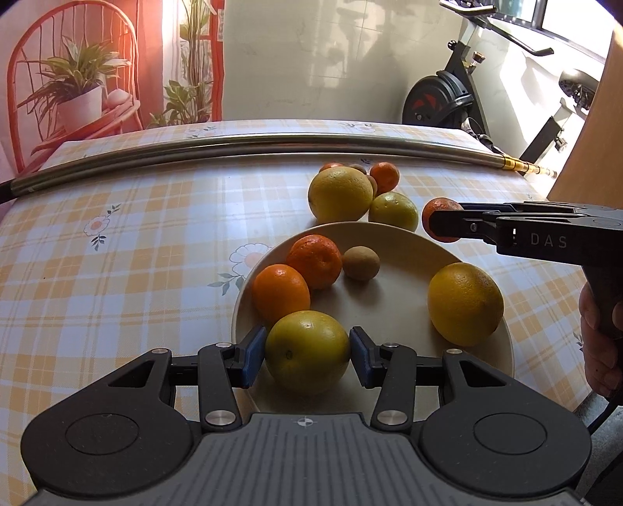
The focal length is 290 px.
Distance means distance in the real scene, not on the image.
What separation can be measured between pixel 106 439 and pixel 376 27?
1657mm

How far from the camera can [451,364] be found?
0.267 feet

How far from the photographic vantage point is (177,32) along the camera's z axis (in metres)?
0.636

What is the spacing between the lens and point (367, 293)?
0.220 metres

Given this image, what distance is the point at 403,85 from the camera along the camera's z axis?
4.434 feet

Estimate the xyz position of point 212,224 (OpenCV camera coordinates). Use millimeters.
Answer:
(-87, -36, 259)

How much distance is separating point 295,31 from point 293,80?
264 millimetres

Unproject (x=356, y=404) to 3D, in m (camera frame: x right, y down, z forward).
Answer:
(0.029, 0.083, 0.155)

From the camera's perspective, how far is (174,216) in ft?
0.862

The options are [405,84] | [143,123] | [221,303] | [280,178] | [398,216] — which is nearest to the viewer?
[221,303]

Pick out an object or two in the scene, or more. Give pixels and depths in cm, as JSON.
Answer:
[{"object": "checked tablecloth", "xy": [129, 249], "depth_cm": 22.8}, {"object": "yellow-green citrus fruit", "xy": [308, 352], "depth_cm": 12.5}, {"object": "cream plate", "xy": [393, 300], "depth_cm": 21.8}]

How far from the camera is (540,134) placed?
0.648 meters

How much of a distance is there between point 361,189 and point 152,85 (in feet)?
2.684

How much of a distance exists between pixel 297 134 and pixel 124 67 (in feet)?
2.016

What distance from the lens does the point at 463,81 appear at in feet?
3.020

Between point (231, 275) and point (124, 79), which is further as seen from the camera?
point (124, 79)

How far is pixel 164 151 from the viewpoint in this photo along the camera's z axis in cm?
31.4

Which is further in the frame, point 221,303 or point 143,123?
point 143,123
